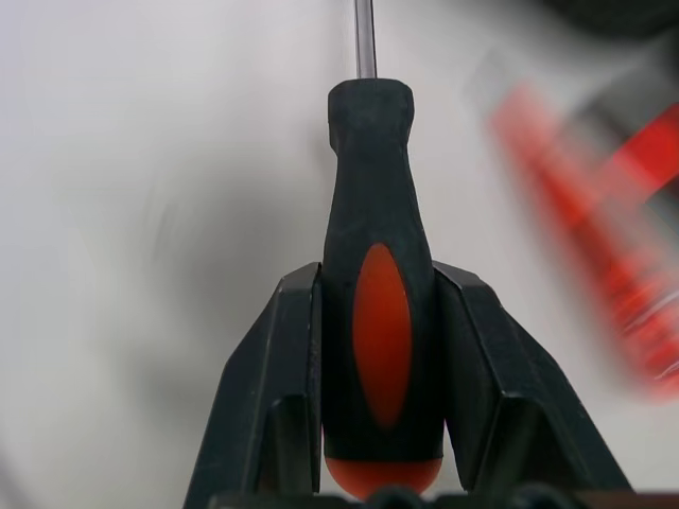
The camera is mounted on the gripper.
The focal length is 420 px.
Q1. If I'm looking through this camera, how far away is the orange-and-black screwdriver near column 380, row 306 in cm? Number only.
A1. 7.6

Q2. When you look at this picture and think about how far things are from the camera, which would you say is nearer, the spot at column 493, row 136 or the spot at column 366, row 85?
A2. spot at column 366, row 85

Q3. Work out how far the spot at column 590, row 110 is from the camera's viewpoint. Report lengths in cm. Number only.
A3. 14.2

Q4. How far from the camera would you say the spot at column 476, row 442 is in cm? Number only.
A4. 6.4

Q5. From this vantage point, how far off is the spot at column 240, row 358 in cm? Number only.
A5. 6.5

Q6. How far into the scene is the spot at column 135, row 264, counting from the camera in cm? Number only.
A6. 12.1

